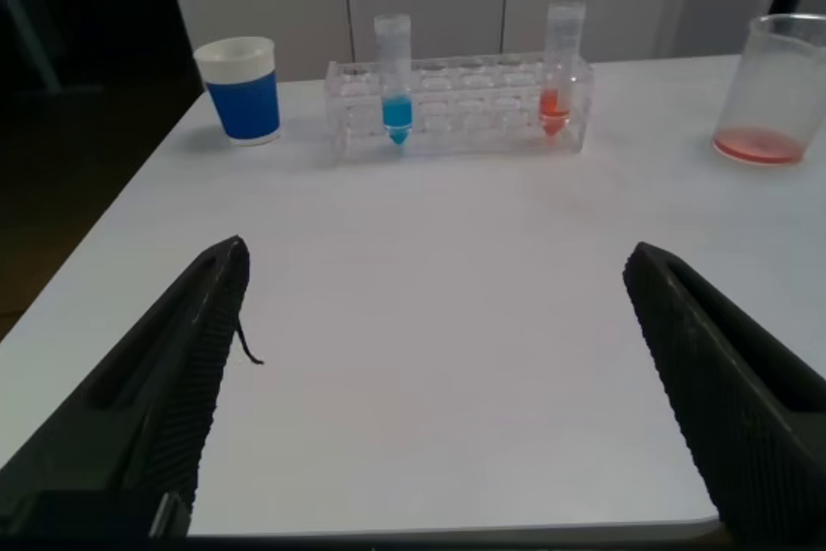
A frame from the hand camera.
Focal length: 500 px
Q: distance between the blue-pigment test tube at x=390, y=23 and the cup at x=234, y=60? 15.0 cm or so.
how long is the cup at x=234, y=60 Looks like 10.5 cm.
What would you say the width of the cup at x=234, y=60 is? Around 6.4 cm across.
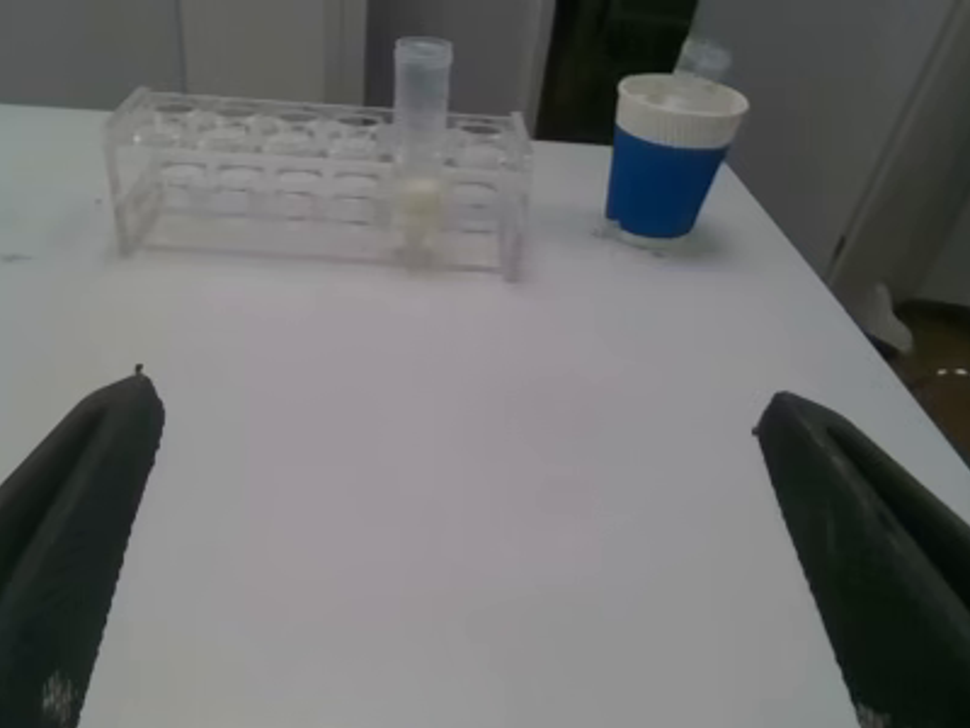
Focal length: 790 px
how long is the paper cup Looks like 10.0 cm.
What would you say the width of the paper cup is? Around 6.3 cm across.
